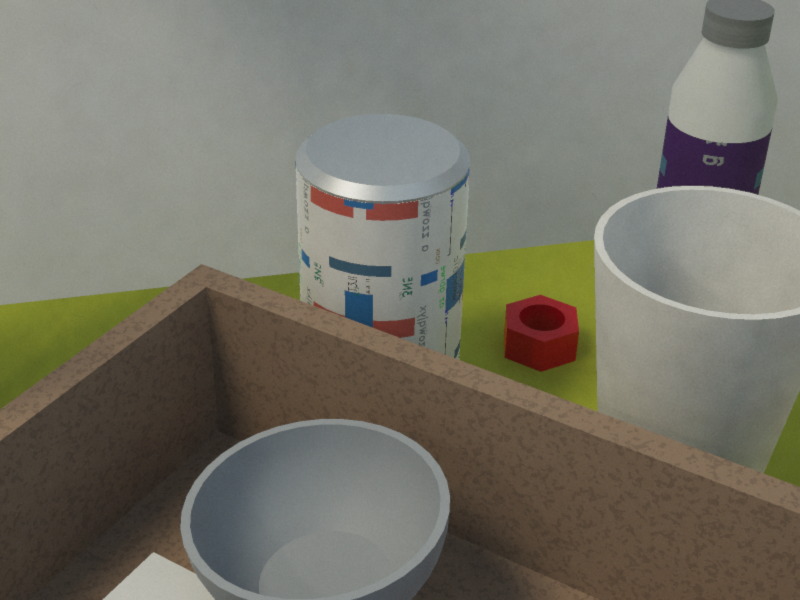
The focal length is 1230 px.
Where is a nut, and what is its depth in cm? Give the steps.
Position in the image: (541, 332)
Edges: (504, 333), (578, 333)
Size in pixels = 578 - 504 = 74 px
Physical size ~ 3.3 cm
Distance from the camera = focal length * physical size / size in pixels = 1230 * 3.3 / 74 = 54.9 cm
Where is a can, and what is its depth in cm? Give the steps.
Position in the image: (385, 226)
Edges: (298, 229), (465, 239)
Size in pixels = sqrt((465 - 298)**2 + (239 - 229)**2) = 167 px
Physical size ~ 6.3 cm
Distance from the camera = focal length * physical size / size in pixels = 1230 * 6.3 / 167 = 46.4 cm
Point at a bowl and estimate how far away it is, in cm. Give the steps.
Position in the image: (317, 515)
Edges: (182, 509), (448, 509)
Size in pixels = 448 - 182 = 266 px
Physical size ~ 8.5 cm
Distance from the camera = focal length * physical size / size in pixels = 1230 * 8.5 / 266 = 39.3 cm
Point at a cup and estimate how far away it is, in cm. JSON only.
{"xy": [692, 351], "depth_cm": 41.3}
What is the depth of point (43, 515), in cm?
42.6
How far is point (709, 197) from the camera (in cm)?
47.1
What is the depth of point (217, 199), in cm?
91.2
